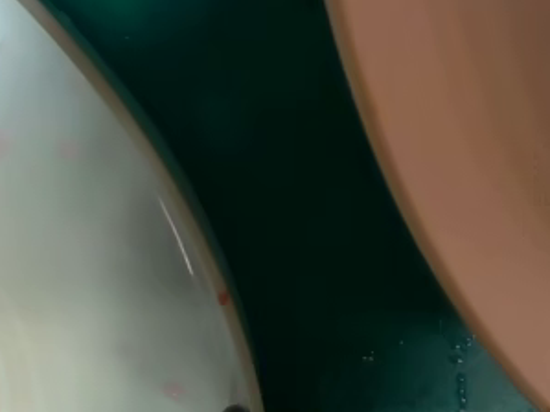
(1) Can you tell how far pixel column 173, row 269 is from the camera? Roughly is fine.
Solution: 9 centimetres
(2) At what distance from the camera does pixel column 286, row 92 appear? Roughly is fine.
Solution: 8 centimetres
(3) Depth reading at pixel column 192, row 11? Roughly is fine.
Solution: 8 centimetres
